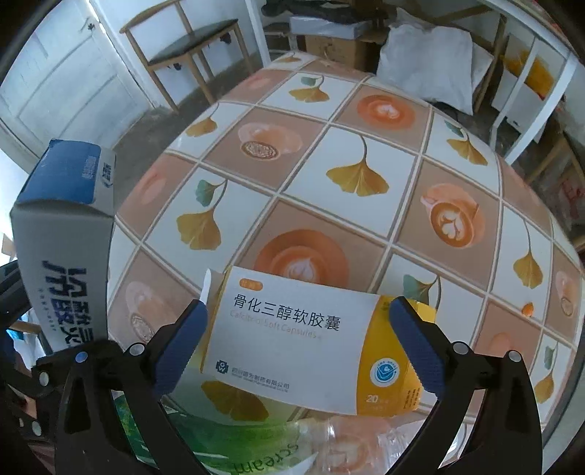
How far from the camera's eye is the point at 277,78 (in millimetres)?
302

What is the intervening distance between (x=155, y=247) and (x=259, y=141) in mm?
174

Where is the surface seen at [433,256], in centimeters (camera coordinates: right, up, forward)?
(12.6, -1.5, 18.4)

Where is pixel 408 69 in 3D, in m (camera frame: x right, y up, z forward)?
(0.509, 0.797, 0.730)

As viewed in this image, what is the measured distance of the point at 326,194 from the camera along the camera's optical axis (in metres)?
0.218

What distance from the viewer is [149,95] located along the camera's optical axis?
3.465 feet

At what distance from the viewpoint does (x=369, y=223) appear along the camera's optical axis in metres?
0.203

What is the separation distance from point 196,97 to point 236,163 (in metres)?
1.291

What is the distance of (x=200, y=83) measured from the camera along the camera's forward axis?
0.774 metres

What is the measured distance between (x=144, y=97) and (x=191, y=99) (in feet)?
1.444

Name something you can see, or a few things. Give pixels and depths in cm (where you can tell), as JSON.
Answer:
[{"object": "green label", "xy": [255, 449]}, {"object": "table", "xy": [358, 175], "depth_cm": 22.3}]

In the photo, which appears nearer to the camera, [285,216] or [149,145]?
[285,216]

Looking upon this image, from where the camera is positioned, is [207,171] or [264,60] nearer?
[207,171]

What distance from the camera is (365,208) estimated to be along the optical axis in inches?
8.21

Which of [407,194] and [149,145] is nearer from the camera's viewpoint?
[407,194]

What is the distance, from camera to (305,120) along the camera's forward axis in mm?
258

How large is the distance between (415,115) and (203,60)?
140.9cm

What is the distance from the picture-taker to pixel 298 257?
19.7 centimetres
